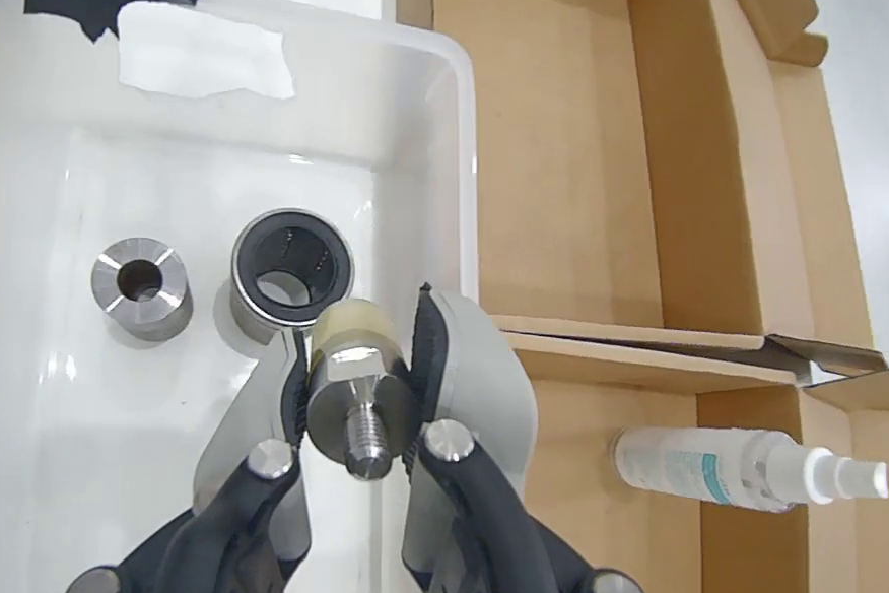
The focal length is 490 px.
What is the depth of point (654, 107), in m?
0.36
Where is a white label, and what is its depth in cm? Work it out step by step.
Pixel: (203, 52)
Edge pixels: (118, 41), (288, 67)
Span in the image = sqrt((288 - 118)^2 + (67 - 41)^2) = 172 px
Real span ≈ 7.2 cm
Depth = focal length * real span / span in the image = 490 * 7.2 / 172 = 20.5 cm
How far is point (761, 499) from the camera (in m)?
0.23
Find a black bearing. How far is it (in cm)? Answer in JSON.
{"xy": [289, 271], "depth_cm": 23.8}
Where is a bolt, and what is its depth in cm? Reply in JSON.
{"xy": [349, 400], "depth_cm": 10.7}
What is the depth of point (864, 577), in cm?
37.5
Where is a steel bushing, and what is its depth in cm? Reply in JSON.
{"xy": [139, 288], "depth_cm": 21.6}
